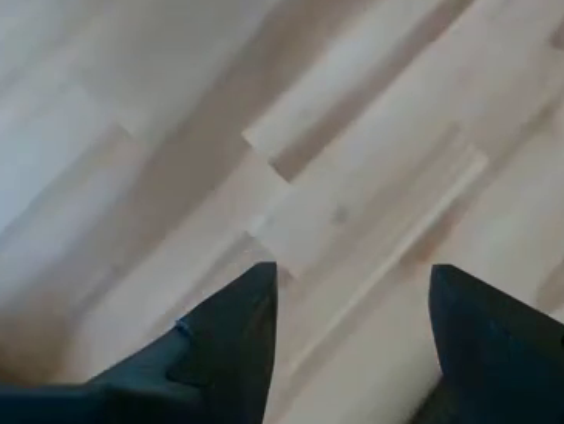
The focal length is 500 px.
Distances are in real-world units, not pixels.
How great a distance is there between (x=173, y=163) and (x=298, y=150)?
78mm

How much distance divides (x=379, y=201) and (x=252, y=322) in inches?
10.35

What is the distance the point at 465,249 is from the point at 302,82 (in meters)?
0.161

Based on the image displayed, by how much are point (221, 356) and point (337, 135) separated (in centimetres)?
26.9

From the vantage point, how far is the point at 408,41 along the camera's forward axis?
1.067ft

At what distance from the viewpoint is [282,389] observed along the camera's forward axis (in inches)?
13.03

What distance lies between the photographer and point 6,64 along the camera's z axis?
29.1 cm

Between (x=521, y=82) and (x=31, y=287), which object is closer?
(x=31, y=287)

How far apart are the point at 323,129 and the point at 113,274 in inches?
6.20

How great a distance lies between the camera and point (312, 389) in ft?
1.096

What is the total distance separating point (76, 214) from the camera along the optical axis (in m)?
0.303

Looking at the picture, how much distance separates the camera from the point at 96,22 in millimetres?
296

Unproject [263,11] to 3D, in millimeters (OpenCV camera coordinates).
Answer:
(-11, -125, 310)

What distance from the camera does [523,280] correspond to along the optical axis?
13.84 inches

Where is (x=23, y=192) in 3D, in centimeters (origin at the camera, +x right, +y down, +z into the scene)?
(-14.8, -1.1, 29.8)

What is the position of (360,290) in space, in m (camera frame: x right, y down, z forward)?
(0.053, 0.052, 0.334)

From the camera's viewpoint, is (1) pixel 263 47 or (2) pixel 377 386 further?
(2) pixel 377 386

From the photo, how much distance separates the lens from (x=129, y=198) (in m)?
0.307

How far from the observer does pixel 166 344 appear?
0.071 meters

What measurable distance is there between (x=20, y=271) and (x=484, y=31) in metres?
0.333
